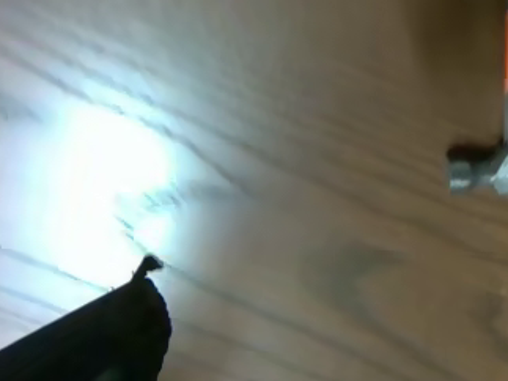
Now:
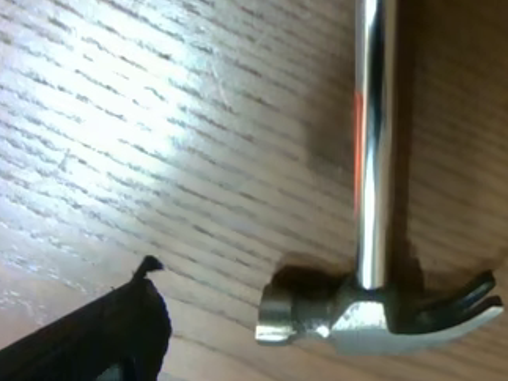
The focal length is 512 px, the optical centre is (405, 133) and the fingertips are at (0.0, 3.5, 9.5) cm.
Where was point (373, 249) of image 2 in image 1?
out of view
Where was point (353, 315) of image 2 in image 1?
out of view
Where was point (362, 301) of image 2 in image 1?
out of view
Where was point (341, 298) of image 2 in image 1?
[499, 154]
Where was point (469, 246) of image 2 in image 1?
out of view
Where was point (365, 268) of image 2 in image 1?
out of view
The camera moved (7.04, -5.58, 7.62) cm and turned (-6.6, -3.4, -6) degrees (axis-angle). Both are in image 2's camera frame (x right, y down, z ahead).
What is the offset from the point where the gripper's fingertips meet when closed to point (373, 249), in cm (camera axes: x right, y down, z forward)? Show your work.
Match in image 1: out of view, so can't triangulate
Depth ≈ 13.2 cm
Right of the camera = (x − centre x) × depth / focal length = (373 − 405) × 13.2 / 512 = -0.8 cm
Down from the camera = (y − centre y) × depth / focal length = (249 − 133) × 13.2 / 512 = 3.0 cm
From the fingertips = (right, down, depth) − fingertips = (-0.8, 3.0, 13.2) − (0.0, 3.5, 9.5) = (-0.8, -0.5, 3.7) cm
Between the fingers? no
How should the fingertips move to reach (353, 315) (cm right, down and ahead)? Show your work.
Match in image 1: out of view, so can't triangulate
Depth ≈ 13.6 cm
Right of the camera = (x − centre x) × depth / focal length = (353 − 405) × 13.6 / 512 = -1.4 cm
Down from the camera = (y − centre y) × depth / focal length = (315 − 133) × 13.6 / 512 = 4.8 cm
From the fingertips = (right, down, depth) − fingertips = (-1.4, 4.8, 13.6) − (0.0, 3.5, 9.5) = (-1.4, 1.3, 4.1) cm
Between the fingers? no
